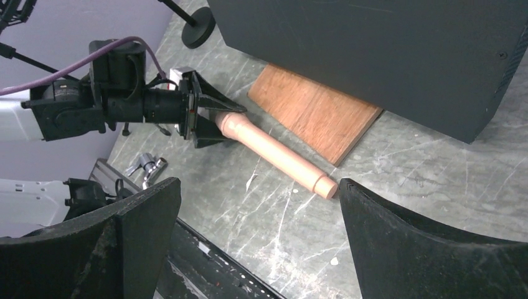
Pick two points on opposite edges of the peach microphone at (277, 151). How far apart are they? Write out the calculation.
Actual size ≈ 3.2 cm
Edges: (270, 163), (282, 144)
Size in the image = √((282 − 270)² + (163 − 144)²) = 22 px
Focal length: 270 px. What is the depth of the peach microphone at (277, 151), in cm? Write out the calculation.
Distance from the camera = focal length × actual size ÷ size in the image = 270 × 3.2 ÷ 22 = 39.3 cm
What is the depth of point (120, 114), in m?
0.397
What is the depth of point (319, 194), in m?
0.345
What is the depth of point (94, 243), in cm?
7.7
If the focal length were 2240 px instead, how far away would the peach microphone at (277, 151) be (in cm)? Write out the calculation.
Distance from the camera = focal length × actual size ÷ size in the image = 2240 × 3.2 ÷ 22 = 325.8 cm
